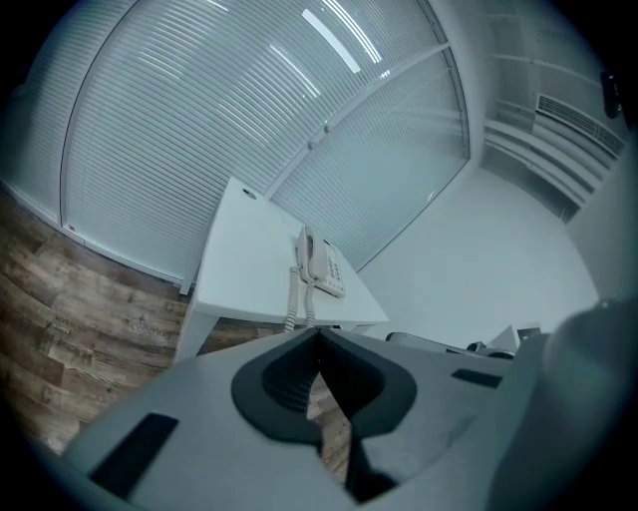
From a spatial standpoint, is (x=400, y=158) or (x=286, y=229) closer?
(x=286, y=229)

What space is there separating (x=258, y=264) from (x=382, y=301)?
3.937ft

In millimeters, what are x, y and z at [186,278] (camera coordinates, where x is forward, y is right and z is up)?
(700, -768, -141)

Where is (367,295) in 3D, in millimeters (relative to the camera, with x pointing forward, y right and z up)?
(714, 236, -205)

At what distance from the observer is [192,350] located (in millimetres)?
263

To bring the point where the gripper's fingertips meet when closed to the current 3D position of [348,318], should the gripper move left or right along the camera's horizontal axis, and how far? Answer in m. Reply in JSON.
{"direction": "right", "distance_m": 0.073}

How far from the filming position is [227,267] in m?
0.223

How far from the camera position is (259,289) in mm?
244

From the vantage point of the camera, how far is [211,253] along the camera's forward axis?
0.213 m

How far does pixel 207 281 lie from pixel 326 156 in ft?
2.439

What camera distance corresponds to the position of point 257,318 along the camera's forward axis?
0.698 ft

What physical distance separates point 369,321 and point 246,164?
808mm

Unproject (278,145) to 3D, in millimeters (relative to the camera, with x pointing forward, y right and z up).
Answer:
(555, -177, 474)

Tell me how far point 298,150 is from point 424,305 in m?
1.340

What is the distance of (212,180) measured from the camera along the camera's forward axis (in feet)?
1.771

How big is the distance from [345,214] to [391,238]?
620 millimetres

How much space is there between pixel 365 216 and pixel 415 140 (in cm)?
62.3

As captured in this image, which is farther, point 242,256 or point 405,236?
point 405,236

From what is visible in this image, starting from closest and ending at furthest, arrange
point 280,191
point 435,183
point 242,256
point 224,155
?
1. point 242,256
2. point 224,155
3. point 280,191
4. point 435,183

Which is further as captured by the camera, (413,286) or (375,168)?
(413,286)

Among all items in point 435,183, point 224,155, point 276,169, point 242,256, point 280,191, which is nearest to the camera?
point 242,256

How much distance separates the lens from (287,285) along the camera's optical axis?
315mm

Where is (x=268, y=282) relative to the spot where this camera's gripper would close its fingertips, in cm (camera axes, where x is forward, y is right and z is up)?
(16.7, -10.6, -0.1)

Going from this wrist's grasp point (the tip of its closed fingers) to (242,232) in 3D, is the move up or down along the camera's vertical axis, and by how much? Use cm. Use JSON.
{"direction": "up", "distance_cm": 10.7}

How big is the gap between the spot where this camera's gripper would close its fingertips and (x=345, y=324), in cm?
33.0

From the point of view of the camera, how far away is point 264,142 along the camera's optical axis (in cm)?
52.7

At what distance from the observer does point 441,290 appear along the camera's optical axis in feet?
3.213
